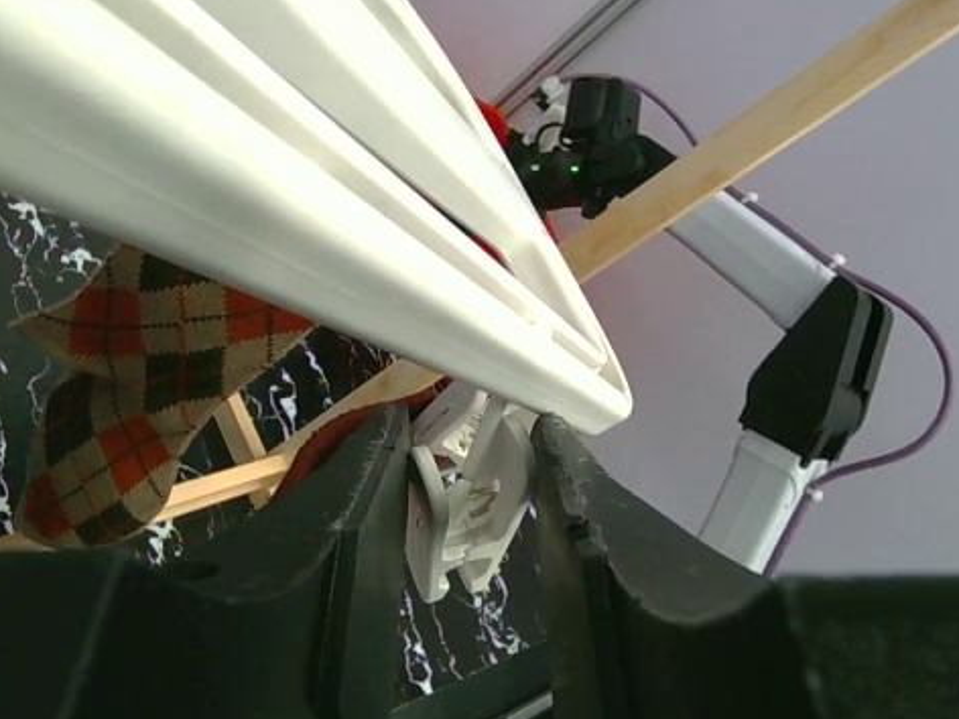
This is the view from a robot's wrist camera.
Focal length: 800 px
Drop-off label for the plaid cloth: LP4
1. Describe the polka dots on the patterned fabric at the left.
It's plaid, not polka-dotted
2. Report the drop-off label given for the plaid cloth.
The plaid cloth should go to LP4.
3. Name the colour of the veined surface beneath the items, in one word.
Black
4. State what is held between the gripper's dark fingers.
A white plastic clip-like piece
